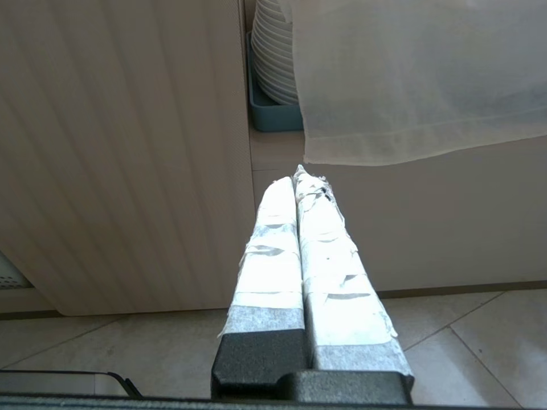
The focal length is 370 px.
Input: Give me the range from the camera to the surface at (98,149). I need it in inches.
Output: I'd say 17.2 inches.
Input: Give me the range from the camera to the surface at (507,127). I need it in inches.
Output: I'd say 19.8 inches.
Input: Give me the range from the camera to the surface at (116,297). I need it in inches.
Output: I'd say 27.1 inches.
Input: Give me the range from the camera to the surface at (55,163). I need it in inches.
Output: I'd say 17.7 inches.
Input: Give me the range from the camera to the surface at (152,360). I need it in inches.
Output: I'd say 28.2 inches.
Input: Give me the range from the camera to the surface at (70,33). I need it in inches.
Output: I'd say 13.2 inches.
